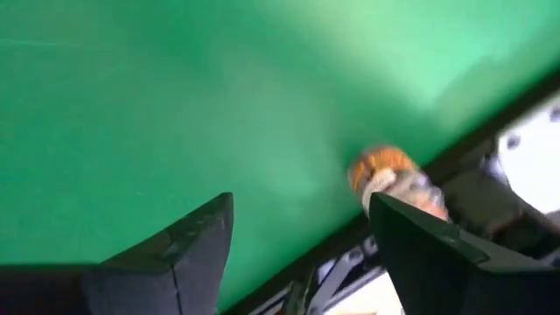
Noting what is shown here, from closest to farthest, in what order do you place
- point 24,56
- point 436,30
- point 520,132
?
1. point 24,56
2. point 436,30
3. point 520,132

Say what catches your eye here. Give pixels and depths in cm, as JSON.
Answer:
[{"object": "small orange-lidded spice jar", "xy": [381, 171], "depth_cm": 17.3}]

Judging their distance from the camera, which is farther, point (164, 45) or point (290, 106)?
point (290, 106)

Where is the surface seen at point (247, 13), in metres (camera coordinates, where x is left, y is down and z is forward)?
(0.015, -0.067, 0.132)

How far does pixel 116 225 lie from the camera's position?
0.192 metres

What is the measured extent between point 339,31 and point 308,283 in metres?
0.192

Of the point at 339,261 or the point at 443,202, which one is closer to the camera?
the point at 443,202

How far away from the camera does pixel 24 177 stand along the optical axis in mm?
160

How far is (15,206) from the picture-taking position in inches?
6.67

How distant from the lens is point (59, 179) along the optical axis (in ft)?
0.539

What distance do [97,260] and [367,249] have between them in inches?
8.09

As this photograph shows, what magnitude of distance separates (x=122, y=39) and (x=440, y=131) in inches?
7.79

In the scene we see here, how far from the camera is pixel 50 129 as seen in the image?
0.147 meters

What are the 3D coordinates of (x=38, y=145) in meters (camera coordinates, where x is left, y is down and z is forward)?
(0.129, -0.006, 0.151)

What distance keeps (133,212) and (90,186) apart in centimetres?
3.1

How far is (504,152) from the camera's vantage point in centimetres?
19.2

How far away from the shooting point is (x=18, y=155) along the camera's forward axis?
15.2cm

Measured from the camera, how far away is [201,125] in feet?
0.528
